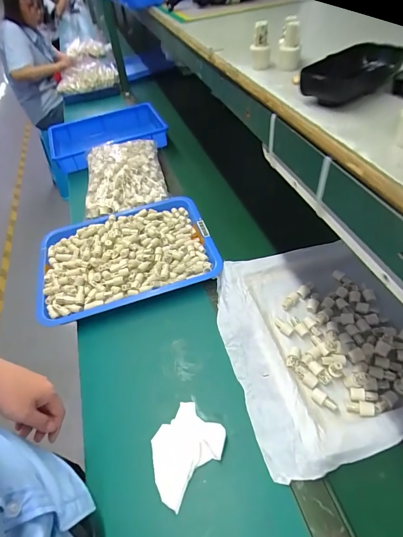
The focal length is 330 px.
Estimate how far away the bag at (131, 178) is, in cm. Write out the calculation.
Edges: (86, 192), (168, 192)
Physical size ≈ 25.8 cm
Size in pixels = 168 - 86 = 82 px
Depth = focal length × physical size / size in pixels = 330 × 25.8 / 82 = 103.8 cm
